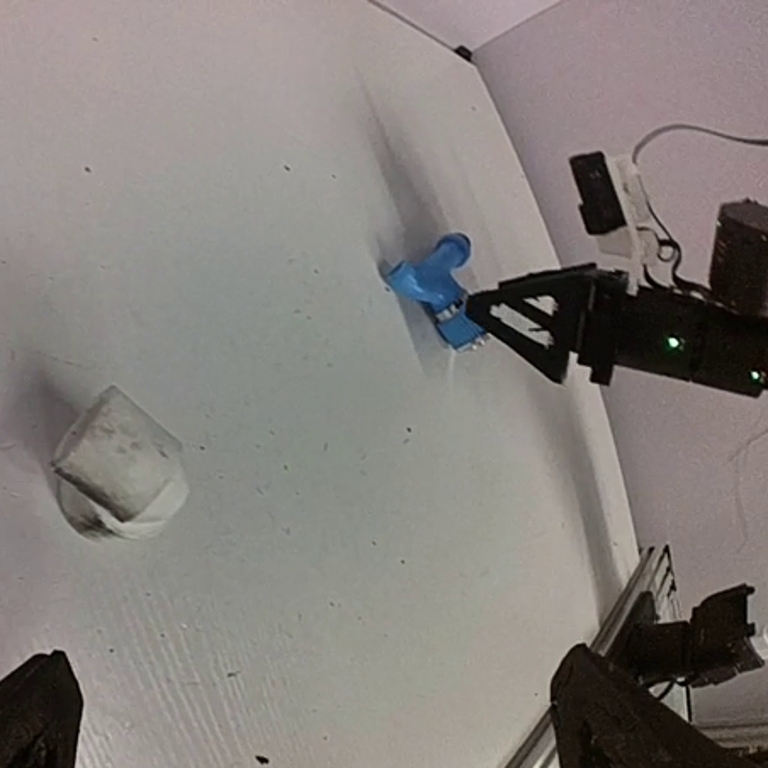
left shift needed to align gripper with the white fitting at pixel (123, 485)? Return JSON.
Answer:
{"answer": true}
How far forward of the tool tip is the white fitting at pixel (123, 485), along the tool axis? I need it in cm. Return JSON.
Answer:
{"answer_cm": 7.6}
